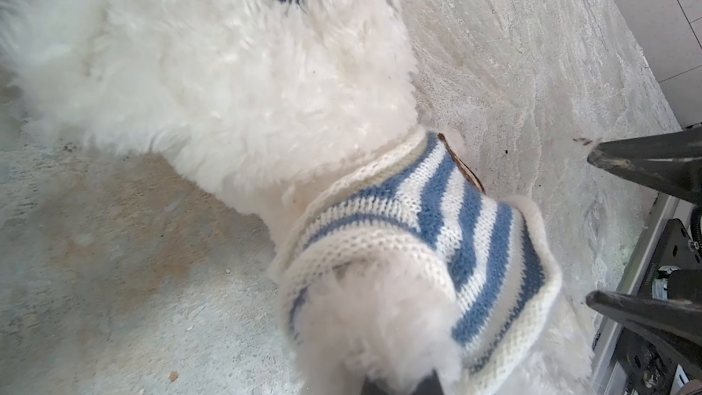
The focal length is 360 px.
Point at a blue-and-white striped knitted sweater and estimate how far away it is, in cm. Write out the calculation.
Location: (412, 195)
Endpoints: (315, 211), (547, 314)
Span in pixels = sqrt((547 - 315)^2 + (314 - 211)^2) = 254 px
Real span ≈ 9.0 cm
Distance from the camera = focal length * real span / span in pixels = 360 * 9.0 / 254 = 12.8 cm
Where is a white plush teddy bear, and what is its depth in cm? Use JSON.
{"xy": [219, 49], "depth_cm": 11.2}
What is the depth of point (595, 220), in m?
0.366
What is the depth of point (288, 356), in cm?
19.1
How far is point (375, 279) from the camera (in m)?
0.091
